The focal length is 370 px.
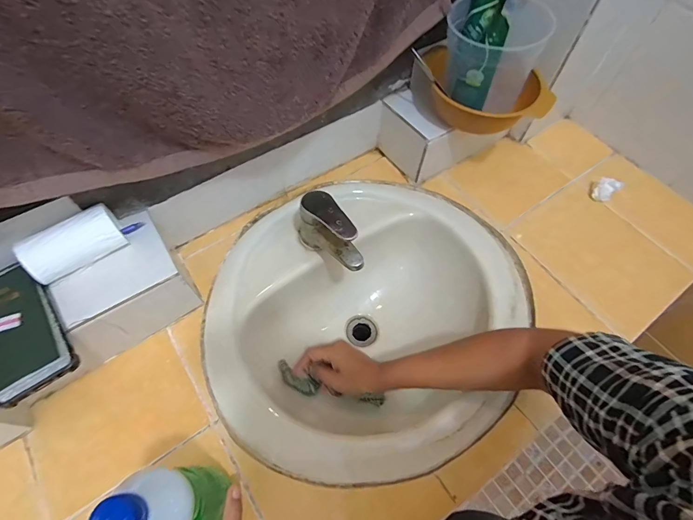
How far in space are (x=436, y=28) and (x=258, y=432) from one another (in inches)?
24.22

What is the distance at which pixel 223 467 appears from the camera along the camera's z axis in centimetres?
46.5

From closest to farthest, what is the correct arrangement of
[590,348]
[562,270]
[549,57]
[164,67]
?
[164,67] < [590,348] < [562,270] < [549,57]

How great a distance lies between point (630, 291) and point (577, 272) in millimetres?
90

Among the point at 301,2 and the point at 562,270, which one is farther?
the point at 562,270

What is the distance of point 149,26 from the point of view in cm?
30.5

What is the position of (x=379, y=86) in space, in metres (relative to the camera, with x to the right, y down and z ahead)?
(0.055, -0.292, 0.626)

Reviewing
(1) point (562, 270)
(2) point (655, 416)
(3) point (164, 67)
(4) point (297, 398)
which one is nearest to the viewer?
(2) point (655, 416)

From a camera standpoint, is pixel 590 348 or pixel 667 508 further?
pixel 590 348

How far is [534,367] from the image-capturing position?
1.460 feet

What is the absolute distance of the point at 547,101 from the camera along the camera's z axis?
56.2cm

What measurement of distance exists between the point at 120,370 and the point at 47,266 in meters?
0.167

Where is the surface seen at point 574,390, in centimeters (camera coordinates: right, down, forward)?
(20.8, 11.9, 33.9)

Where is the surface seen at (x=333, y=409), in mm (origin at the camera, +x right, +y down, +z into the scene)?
(-19, 224, 558)

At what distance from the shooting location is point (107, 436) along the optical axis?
0.477m

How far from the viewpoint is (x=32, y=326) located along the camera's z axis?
0.408 meters

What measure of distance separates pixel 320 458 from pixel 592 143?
2.510 ft

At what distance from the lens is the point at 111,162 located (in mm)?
385

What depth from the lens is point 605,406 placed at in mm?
292

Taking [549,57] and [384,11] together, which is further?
[549,57]

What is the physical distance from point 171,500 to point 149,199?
371mm

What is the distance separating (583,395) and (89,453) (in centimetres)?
56.4

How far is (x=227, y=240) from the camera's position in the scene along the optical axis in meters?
0.626
